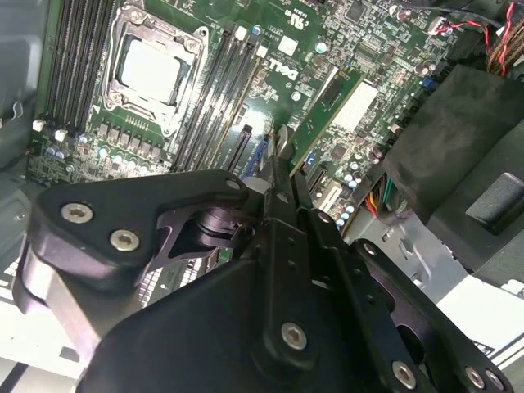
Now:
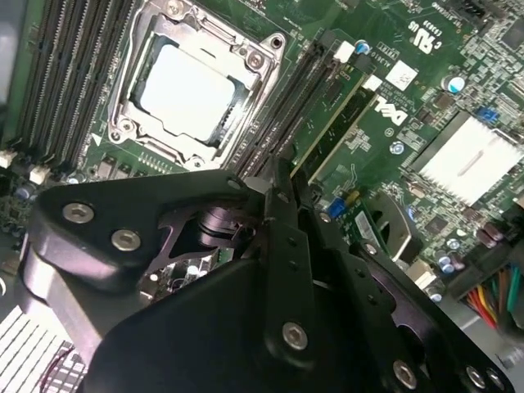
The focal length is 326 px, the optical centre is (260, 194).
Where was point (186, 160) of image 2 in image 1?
[156, 117]
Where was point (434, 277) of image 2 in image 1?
[341, 190]
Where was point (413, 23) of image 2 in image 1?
[287, 11]
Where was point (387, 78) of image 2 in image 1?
[279, 48]
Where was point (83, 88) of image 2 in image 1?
[85, 73]
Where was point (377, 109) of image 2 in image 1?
[276, 70]
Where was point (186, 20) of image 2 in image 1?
[144, 23]
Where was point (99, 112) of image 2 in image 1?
[96, 89]
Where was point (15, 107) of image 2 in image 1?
[43, 91]
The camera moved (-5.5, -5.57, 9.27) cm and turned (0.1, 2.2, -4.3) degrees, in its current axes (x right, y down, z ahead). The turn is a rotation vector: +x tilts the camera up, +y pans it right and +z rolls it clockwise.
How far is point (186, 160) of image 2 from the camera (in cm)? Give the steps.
Match in image 1: (156, 117)
Lens distortion: small
Without the rotation = (156, 117) rotated by (-0.1, -2.2, 4.3) degrees = (148, 108)
Parallax in y = 108 - 160 = -52 px
Pixels from centre = 108 - 194 = -86 px
Depth = (focal length * move down - pixels from centre * move ahead) / parallax = (326 * (-5.57) - (-86) * 9.27) / (-52) = (-1815.82 - (-797.22)) / (-52) = -1018.6 / (-52) = 19.6 cm
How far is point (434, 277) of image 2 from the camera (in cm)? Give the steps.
Match in image 1: (341, 190)
Lens distortion: small
Without the rotation = (341, 190) rotated by (-0.1, -2.2, 4.3) degrees = (328, 196)
Parallax in x = 328 - 434 = -106 px
Pixels from centre = 328 - 260 = 68 px
Depth = (focal length * move right - pixels from centre * move ahead) / parallax = (326 * (-5.5) - 68 * 9.27) / (-106) = (-1793 - 630.36) / (-106) = -2423.36 / (-106) = 22.9 cm
